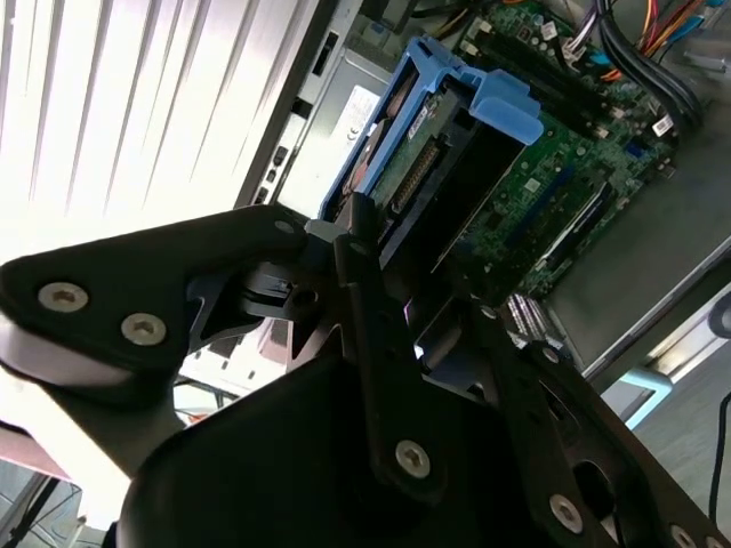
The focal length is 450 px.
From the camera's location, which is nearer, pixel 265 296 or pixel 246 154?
pixel 265 296

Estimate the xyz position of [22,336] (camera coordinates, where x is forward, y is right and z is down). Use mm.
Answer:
(62, -48, 9)

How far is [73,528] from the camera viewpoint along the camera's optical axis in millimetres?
2251

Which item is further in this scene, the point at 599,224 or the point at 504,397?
the point at 599,224

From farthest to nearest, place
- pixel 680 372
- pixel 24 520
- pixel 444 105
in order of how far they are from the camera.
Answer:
1. pixel 24 520
2. pixel 680 372
3. pixel 444 105

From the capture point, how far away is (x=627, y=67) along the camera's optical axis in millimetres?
353

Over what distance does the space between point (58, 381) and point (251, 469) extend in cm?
3.2

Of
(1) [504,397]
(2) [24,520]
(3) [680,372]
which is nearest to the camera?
(1) [504,397]

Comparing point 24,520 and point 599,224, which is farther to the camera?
point 24,520

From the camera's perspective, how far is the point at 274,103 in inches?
11.24

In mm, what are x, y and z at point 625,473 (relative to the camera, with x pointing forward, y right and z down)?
(90, 53, 41)

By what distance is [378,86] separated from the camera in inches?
11.50

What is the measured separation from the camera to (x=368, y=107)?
29.9 cm

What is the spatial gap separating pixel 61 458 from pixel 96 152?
502 mm

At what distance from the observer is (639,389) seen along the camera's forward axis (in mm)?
608

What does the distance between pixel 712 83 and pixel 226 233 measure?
45.2 cm

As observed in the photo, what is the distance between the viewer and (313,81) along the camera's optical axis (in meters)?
0.283

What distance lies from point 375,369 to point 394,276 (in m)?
0.062

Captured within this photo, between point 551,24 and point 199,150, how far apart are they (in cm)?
35.7

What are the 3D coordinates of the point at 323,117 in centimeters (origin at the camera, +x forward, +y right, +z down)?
(30.2, -2.7, -10.3)

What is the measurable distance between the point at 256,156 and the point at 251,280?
21.9 centimetres

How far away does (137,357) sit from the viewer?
0.065m

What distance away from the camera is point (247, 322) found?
106 mm
